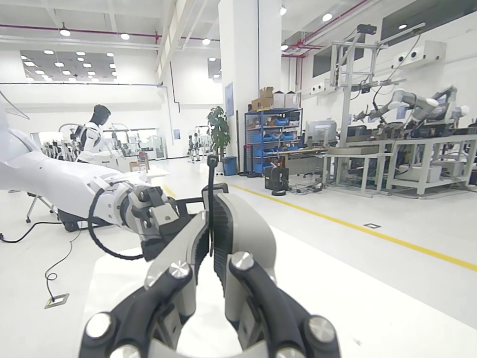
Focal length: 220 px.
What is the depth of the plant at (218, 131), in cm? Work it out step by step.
Real size ≈ 127.3 cm
Endpoints: (215, 107), (223, 157)
Size in the image = √((223 - 215)² + (157 - 107)²) = 51 px
Distance = focal length · real size / size in the image = 220 · 127.3 / 51 = 549.1 cm
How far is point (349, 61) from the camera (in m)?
3.583
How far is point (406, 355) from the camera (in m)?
0.312
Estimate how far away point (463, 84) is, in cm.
429.9
